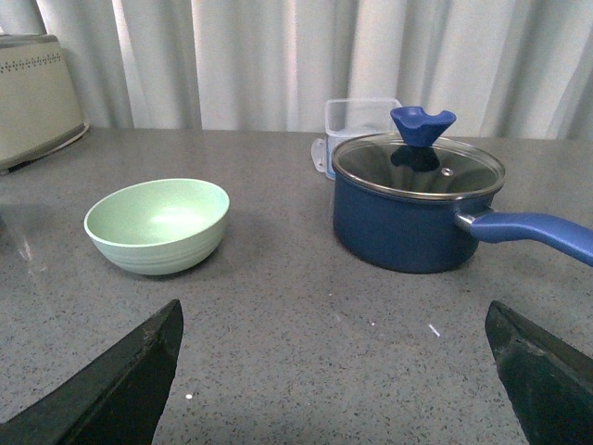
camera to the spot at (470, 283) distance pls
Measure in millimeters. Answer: About 355 mm.
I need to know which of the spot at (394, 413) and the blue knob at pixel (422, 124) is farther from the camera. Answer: The blue knob at pixel (422, 124), it's more distant.
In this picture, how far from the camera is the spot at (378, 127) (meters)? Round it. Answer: I'd say 0.74 m.
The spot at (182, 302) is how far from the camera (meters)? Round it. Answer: Roughly 0.33 m from the viewpoint.
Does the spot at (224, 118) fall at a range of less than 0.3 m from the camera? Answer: No.
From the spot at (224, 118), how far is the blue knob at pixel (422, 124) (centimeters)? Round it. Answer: Around 53 cm, point to point.
